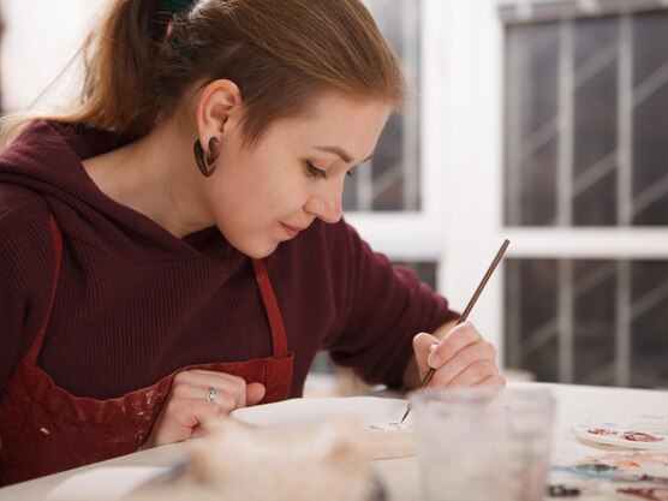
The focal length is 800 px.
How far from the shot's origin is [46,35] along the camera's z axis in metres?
3.28

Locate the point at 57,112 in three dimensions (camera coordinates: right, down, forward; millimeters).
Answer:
(-427, -213, 1235)

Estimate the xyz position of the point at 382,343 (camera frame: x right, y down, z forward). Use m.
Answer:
(0.09, 0.17, 1.43)

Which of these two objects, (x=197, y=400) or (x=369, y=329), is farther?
(x=369, y=329)

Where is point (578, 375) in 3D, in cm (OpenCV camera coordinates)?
(93, 48, 305)

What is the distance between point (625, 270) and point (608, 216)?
209mm

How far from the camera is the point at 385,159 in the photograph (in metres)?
3.27

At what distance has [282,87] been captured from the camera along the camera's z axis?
1048 millimetres

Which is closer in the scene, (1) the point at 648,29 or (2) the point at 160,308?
(2) the point at 160,308

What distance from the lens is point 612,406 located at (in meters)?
1.06

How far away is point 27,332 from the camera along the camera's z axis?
3.23 feet

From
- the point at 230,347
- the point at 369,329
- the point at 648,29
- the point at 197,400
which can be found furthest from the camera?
the point at 648,29

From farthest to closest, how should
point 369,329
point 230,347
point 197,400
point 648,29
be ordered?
point 648,29
point 369,329
point 230,347
point 197,400

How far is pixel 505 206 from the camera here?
10.1ft

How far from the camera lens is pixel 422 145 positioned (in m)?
3.20

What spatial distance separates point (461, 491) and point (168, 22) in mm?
861

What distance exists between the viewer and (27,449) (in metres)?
1.02

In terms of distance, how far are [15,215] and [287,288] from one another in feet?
1.46

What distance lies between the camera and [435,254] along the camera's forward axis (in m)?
3.15

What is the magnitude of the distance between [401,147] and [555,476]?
8.61ft

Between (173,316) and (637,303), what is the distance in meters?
2.28

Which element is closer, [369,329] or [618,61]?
[369,329]

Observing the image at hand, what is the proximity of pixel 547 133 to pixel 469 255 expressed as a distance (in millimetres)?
546
